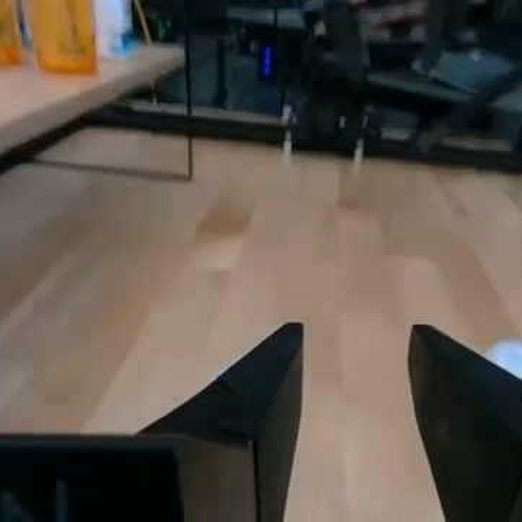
For the arm to point straight at the orange bottle at pixel (55, 34), its up/down shift in the gripper's own frame is 96 millimetres up.
The lateral correction needed for the orange bottle at pixel (55, 34) is to the left.
The orange bottle at pixel (55, 34) lies ahead of the gripper tips, along the gripper axis, by 254 millimetres.
